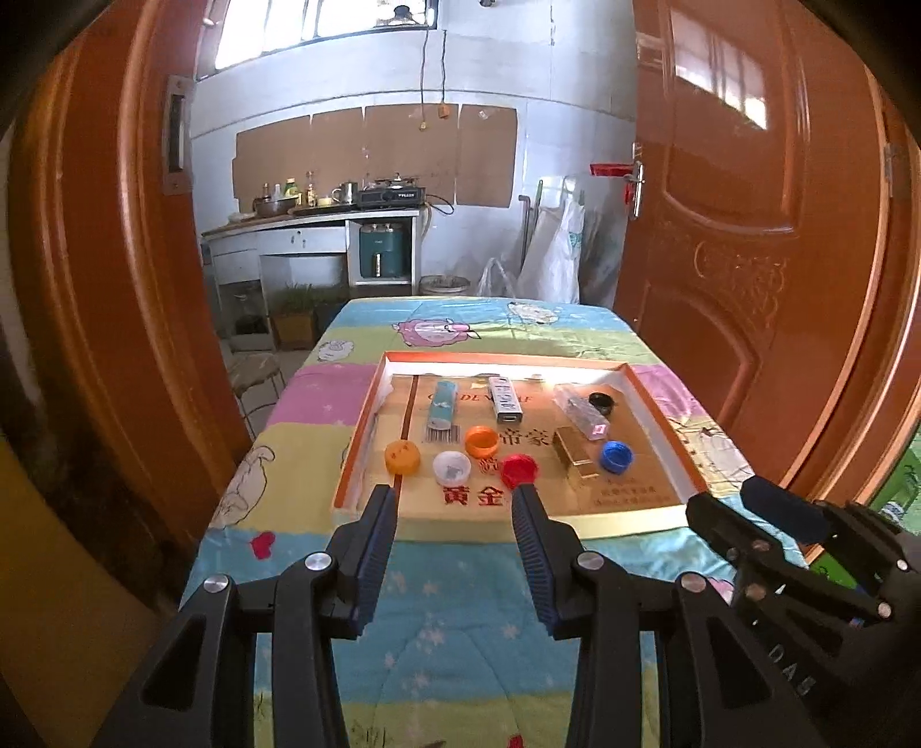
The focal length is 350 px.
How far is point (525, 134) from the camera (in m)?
1.611
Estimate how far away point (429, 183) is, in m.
1.779
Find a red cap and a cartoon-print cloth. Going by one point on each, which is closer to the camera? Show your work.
Red cap: at (519, 468), depth ≈ 28.9 cm
Cartoon-print cloth: at (455, 663), depth ≈ 16.7 cm
Depths: 16.7 < 28.9
Closer to the camera: cartoon-print cloth
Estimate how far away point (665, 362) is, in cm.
82.8
